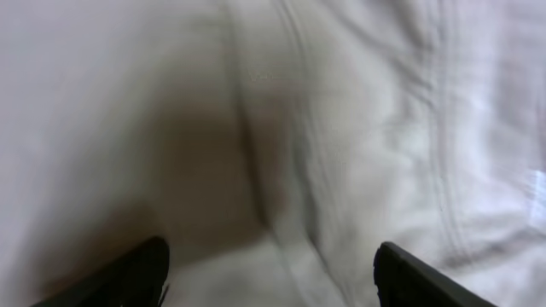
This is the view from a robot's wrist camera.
> How far away does the spot at <519, 26> sit from the point where this was shot? Tell me briefly.
Approximately 14.6 cm.
> The spot at <510, 79> closer than 37 cm to the lens? Write 1 for yes and 0 for no.
1
> How distant is the spot at <487, 203> from the spot at <457, 259>? Tell me briefly.
3.4 cm or so.
> Report the point-to-point distance between the spot at <504, 115> and the spot at <510, 79>. Tell me briefly.
I get 1.9 cm.
> Estimate the distance between the camera and the spot at <457, 259>. Tell me briefly.
About 14.6 cm from the camera.
